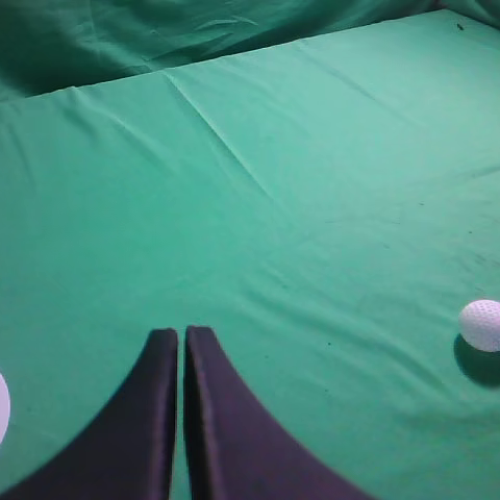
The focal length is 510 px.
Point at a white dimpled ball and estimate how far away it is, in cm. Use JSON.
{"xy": [483, 318], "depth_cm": 38.8}
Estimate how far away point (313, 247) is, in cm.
49.0
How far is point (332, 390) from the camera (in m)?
0.387
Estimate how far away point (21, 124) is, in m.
0.636
